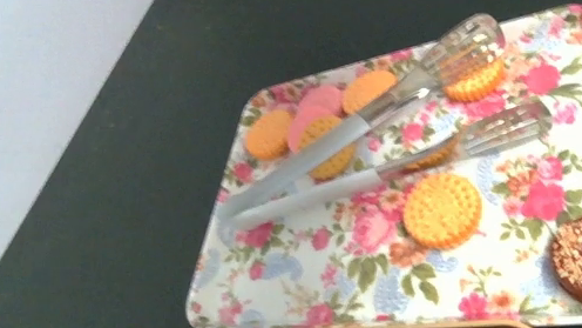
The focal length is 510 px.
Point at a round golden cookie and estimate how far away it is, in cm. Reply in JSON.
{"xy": [266, 133], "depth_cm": 42.8}
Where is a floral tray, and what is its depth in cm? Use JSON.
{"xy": [329, 268], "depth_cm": 33.3}
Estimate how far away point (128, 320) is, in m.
0.394
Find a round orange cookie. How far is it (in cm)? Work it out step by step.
Pixel: (442, 209)
Edges: (404, 211), (481, 211)
Size in the image = 481 - 404 = 77 px
Actual size ~ 4.7 cm
Distance = focal length * actual size / size in the image = 510 * 4.7 / 77 = 31.1 cm
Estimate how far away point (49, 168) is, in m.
0.631
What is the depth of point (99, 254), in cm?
46.2
